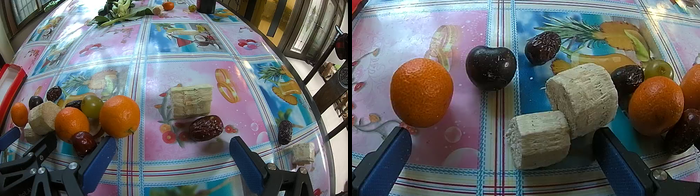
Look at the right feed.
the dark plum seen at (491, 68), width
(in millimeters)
About 29mm.
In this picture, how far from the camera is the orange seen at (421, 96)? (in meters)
0.095m from the camera.
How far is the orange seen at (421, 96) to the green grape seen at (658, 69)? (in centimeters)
Best guess: 14.1cm.
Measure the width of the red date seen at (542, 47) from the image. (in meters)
That'd be about 0.018m.
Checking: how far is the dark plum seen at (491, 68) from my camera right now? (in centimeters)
I'd estimate 11.6cm.
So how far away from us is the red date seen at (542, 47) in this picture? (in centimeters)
I'd say 13.1cm.
